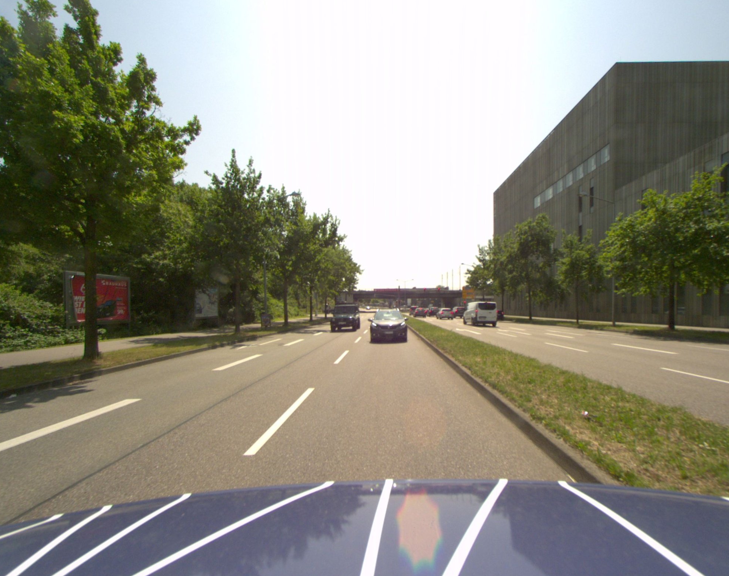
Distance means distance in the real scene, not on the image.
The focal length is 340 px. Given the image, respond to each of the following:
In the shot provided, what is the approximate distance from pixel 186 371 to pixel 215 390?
10.8 ft

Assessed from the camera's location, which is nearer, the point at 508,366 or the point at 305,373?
the point at 508,366

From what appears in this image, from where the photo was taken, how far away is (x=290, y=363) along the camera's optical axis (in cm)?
1073

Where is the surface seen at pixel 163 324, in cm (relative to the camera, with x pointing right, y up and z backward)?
(-1439, -273, -2540)

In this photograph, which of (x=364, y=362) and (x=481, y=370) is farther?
(x=364, y=362)

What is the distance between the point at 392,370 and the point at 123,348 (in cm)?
1248

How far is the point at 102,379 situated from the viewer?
9219mm

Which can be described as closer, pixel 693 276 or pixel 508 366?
pixel 508 366

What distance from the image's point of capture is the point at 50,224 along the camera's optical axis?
383 inches

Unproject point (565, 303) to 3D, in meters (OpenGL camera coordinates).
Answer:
(27.10, -2.05, -43.26)

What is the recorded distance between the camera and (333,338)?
19212 millimetres

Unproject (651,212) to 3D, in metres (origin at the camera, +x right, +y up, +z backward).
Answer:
(17.35, 4.57, -19.47)

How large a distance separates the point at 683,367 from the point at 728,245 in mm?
15330

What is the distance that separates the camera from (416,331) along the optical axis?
20.0 metres

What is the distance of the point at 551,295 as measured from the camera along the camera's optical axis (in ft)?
116

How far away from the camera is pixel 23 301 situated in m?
18.0

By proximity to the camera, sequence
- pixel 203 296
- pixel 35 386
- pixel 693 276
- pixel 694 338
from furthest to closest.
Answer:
pixel 203 296
pixel 693 276
pixel 694 338
pixel 35 386

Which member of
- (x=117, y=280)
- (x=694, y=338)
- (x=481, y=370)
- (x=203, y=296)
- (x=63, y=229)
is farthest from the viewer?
(x=203, y=296)

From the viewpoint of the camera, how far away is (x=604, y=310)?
115 feet

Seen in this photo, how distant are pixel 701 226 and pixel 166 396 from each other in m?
24.4

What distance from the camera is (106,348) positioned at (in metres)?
15.0

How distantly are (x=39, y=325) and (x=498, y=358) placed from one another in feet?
66.9

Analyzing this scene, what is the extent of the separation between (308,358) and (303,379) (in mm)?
3558
